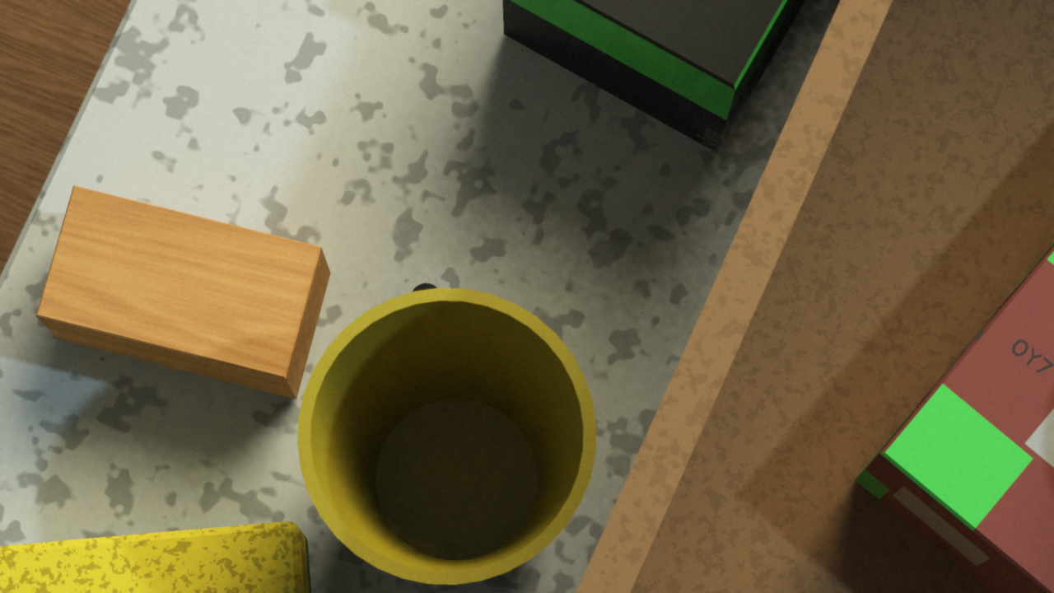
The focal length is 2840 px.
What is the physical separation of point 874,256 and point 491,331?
0.410 feet

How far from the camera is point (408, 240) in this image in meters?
0.75

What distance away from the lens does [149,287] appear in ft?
2.33

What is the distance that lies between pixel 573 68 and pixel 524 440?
100mm

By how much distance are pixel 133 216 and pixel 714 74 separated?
0.15 metres

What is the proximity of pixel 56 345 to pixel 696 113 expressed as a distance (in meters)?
0.18

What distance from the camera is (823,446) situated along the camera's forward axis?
2.417 feet

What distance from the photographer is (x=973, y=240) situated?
74.7 cm

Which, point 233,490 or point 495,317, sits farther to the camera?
point 233,490

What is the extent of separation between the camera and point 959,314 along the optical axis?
29.26 inches

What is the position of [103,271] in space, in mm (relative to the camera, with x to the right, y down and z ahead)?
(-106, -6, 712)

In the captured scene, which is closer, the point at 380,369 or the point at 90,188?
the point at 380,369

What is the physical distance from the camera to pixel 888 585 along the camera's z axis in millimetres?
730

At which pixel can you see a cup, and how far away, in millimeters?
(446, 436), 736 millimeters

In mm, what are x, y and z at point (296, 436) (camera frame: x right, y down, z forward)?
(-60, 37, 740)

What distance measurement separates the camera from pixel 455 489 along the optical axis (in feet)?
2.41

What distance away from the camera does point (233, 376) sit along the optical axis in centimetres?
73.0

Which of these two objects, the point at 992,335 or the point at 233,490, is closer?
the point at 992,335
